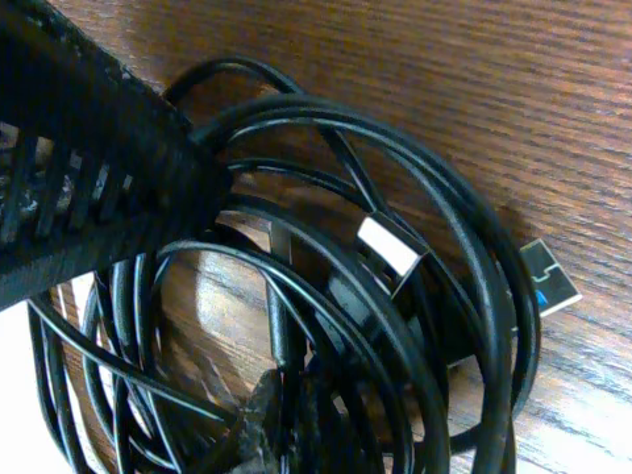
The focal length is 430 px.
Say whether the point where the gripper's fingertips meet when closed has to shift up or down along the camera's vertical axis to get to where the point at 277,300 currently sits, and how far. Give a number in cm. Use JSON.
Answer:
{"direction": "up", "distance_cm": 2.1}

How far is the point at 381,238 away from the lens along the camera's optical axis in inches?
3.24

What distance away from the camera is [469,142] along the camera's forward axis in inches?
3.37

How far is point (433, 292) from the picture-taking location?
0.086 metres

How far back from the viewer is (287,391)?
0.085m

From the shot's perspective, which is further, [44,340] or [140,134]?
[44,340]

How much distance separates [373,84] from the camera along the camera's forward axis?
0.294 ft

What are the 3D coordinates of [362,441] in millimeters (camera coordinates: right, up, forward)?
(10, -43, 90)

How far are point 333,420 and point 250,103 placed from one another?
0.060 m

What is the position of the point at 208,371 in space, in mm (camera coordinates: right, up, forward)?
(-28, -35, 111)

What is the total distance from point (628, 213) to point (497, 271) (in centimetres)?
2.7

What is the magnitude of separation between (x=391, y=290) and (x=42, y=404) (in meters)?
0.111

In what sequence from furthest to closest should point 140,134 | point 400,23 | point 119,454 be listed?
point 119,454 > point 400,23 > point 140,134

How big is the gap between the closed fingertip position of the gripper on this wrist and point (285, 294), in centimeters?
2.3

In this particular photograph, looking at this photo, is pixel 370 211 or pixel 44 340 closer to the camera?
pixel 370 211

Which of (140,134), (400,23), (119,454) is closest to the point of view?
(140,134)

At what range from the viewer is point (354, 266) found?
80mm

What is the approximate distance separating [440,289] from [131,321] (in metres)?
0.077

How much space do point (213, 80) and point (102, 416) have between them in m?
0.097

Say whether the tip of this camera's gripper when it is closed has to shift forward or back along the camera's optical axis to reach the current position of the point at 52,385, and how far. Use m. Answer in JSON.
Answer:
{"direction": "forward", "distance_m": 0.027}

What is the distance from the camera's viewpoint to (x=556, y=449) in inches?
3.47

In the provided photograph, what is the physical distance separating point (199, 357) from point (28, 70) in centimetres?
8.2

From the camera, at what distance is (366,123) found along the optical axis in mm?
78

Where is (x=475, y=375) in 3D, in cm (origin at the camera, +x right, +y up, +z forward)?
(3.3, -2.9, 9.0)

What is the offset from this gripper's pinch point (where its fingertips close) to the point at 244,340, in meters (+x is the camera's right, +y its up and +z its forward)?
(-0.013, 0.009, 0.010)

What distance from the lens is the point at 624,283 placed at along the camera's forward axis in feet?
0.265

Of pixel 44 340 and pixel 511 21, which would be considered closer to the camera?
pixel 511 21
